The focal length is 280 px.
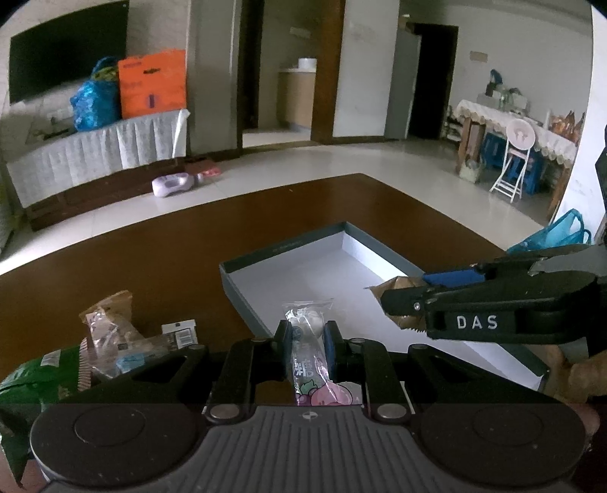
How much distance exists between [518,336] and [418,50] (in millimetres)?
4103

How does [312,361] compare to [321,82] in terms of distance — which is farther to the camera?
[321,82]

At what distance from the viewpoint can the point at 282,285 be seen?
305 mm

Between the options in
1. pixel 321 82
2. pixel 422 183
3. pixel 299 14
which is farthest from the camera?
pixel 299 14

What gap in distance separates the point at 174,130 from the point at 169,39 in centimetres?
80.9

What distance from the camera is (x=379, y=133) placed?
10.413ft

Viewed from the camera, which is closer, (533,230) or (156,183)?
(156,183)

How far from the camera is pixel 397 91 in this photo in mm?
2976

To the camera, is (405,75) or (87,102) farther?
(405,75)

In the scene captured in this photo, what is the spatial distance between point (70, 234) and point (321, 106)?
8.228 feet

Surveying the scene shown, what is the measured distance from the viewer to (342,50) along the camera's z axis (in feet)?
7.39

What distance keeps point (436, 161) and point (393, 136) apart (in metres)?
0.80

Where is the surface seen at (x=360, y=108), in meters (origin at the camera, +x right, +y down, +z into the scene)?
(0.591, -1.625, 2.801)

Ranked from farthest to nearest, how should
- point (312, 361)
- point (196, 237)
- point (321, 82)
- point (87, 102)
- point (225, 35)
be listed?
point (321, 82)
point (225, 35)
point (87, 102)
point (196, 237)
point (312, 361)

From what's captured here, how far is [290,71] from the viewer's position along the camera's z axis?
2963 mm

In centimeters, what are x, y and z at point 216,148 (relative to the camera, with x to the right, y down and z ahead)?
(-73.6, -86.3, 209.3)

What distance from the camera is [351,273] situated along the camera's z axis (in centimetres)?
33.0

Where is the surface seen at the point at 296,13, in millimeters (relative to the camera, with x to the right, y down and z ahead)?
(-150, -3246, 2739)

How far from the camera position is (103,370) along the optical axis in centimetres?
15.9

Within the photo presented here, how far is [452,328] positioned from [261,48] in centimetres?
388.3

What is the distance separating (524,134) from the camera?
1.56m

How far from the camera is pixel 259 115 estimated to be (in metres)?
3.40

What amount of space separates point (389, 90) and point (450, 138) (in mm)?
1802
